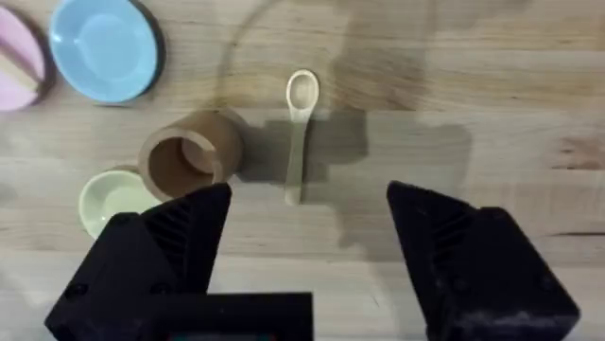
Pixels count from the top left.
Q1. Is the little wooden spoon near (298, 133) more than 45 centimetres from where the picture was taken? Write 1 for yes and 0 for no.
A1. 0

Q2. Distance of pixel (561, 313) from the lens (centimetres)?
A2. approx. 9.5 centimetres

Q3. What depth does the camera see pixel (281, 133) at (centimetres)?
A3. approx. 27.7 centimetres

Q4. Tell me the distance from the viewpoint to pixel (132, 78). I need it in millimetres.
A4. approx. 260 millimetres

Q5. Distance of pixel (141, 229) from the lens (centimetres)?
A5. approx. 16.0 centimetres

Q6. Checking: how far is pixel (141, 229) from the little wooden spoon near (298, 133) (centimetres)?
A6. approx. 14.4 centimetres

